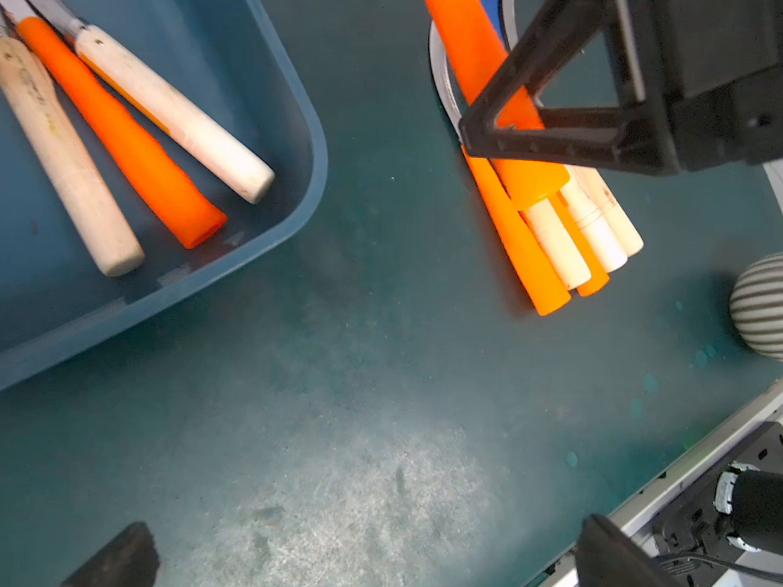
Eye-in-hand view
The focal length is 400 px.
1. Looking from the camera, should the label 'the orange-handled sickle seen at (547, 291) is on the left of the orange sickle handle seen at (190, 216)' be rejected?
yes
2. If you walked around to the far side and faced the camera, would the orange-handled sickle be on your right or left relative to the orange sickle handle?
left
